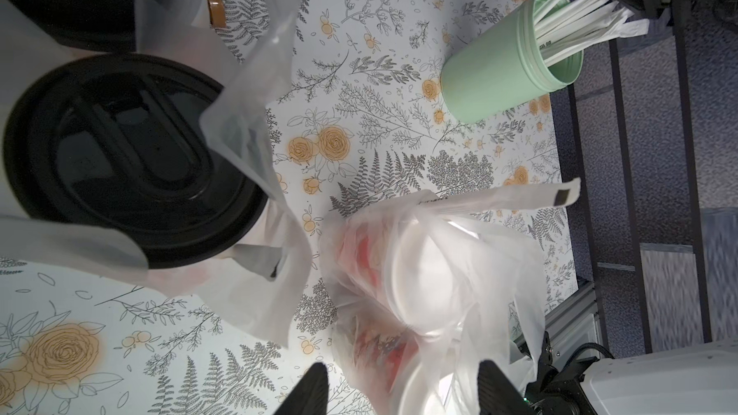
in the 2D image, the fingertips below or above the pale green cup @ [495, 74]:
below
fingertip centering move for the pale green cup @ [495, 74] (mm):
118 to the right, 79 up
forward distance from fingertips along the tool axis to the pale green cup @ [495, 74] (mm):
314
